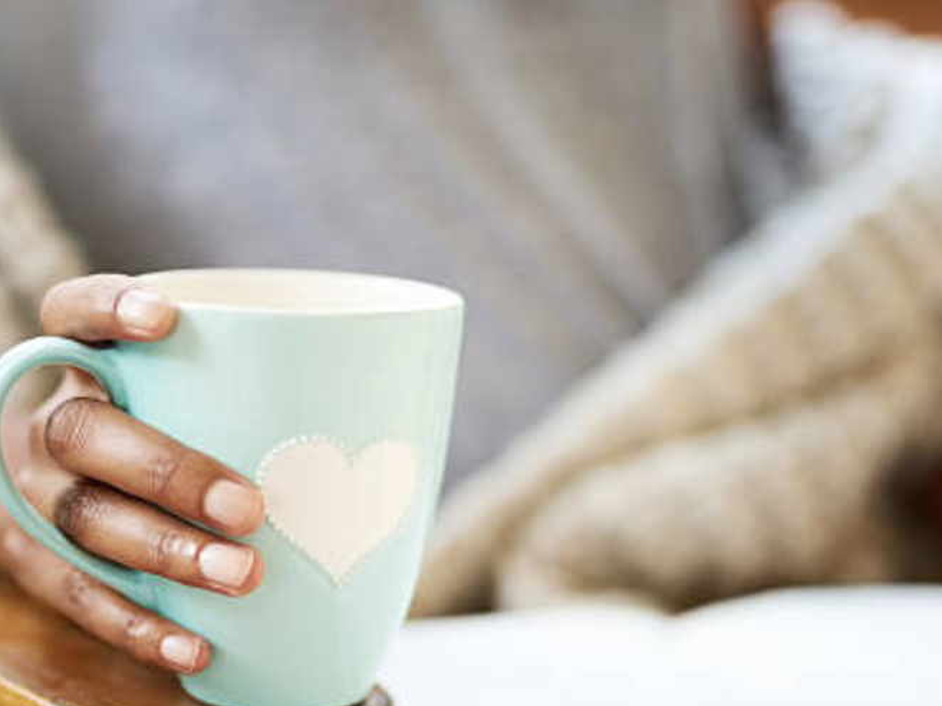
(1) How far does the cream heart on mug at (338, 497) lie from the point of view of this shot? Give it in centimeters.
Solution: Depth: 51.3 cm.
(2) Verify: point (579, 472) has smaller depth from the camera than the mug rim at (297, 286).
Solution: no
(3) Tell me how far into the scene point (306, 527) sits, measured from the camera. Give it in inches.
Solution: Approximately 20.2 in.
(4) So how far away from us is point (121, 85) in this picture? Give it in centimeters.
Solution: Estimated at 86.0 cm.
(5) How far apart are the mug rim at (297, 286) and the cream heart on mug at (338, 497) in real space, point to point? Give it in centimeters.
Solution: Approximately 9.0 cm.
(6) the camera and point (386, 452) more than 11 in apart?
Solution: yes
